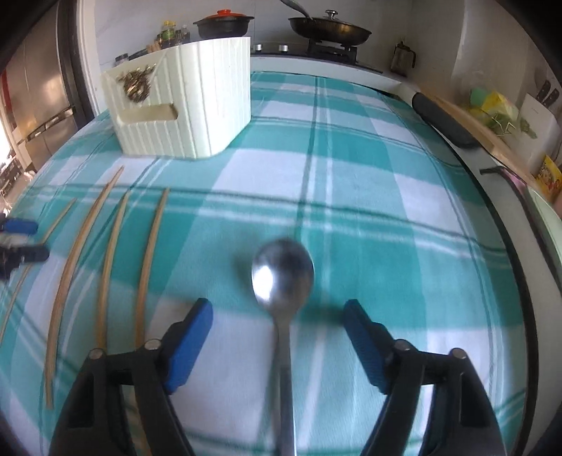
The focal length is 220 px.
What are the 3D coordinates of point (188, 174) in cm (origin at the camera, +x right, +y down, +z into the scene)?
(-8.7, -6.6, 19.2)

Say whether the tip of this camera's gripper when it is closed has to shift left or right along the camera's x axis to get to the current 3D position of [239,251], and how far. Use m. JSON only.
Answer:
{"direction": "left", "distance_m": 0.026}

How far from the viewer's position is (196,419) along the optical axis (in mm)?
81

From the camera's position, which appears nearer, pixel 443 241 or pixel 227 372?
pixel 227 372

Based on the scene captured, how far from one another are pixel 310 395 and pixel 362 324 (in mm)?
50

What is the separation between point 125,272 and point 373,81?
27.61 inches

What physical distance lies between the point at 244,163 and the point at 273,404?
0.661 feet

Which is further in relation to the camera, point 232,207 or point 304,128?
point 304,128

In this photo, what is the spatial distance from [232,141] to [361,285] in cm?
20.5

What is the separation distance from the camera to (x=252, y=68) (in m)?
0.470

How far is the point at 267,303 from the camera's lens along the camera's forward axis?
114mm

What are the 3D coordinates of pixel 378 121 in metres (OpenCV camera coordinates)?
(0.179, -0.214, 0.306)

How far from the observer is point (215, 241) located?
14.8 cm

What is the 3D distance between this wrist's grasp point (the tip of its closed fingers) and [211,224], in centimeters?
7.6

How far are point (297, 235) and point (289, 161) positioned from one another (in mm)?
93

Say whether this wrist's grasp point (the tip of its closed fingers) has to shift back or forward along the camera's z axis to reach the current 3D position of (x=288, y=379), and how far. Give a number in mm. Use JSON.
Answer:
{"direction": "back", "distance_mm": 31}

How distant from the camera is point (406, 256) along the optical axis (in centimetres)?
14.6

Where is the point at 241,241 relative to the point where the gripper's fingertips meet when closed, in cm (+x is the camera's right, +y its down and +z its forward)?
(-2.6, -3.7, 2.0)

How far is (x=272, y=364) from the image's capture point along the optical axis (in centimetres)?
10.3

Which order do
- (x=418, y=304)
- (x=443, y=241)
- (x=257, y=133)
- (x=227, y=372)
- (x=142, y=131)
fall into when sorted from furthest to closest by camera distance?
(x=257, y=133)
(x=142, y=131)
(x=443, y=241)
(x=418, y=304)
(x=227, y=372)

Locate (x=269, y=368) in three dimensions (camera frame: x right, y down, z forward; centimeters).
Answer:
(-0.4, 6.8, 10.2)

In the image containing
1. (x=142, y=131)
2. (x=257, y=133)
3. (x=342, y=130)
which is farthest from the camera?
(x=342, y=130)

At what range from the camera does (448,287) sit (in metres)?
0.130

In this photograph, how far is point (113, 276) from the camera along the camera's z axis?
0.412 feet

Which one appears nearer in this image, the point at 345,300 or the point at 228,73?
the point at 345,300

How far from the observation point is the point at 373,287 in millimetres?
131

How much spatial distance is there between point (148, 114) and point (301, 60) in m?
0.508
